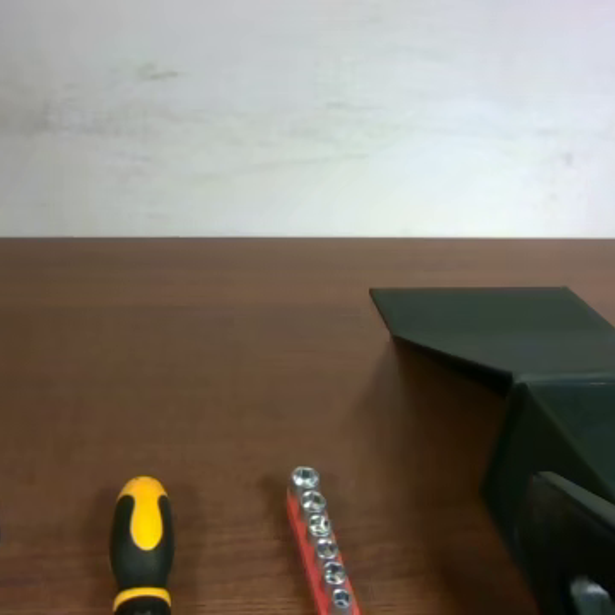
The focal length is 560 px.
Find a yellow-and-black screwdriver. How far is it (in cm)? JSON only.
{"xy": [140, 554], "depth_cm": 25.2}
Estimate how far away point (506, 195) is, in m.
0.643
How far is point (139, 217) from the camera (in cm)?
61.9
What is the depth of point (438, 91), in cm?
57.6
